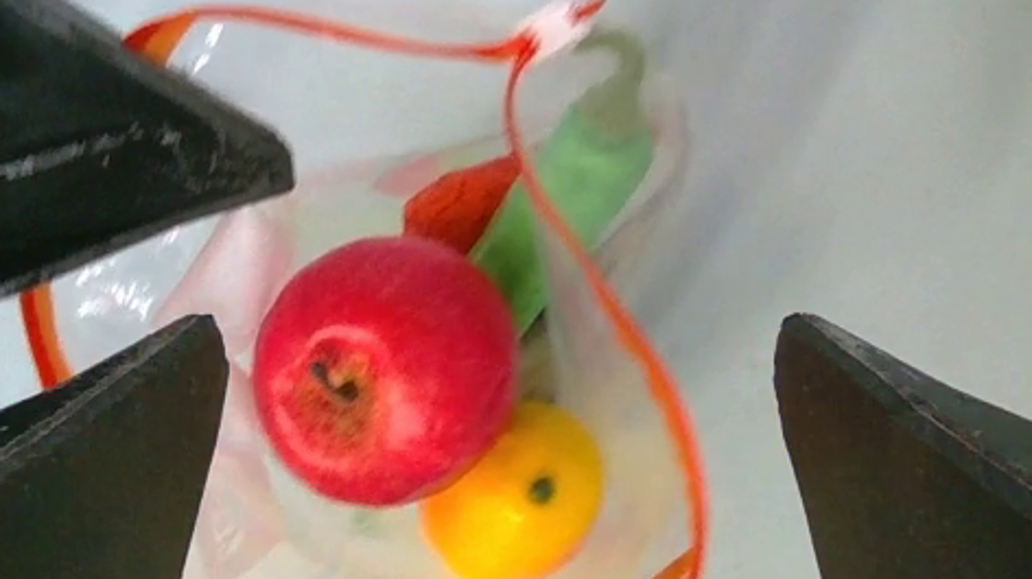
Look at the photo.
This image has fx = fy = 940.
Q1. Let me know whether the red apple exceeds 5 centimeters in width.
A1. yes

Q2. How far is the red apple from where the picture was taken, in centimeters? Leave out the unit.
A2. 24.3

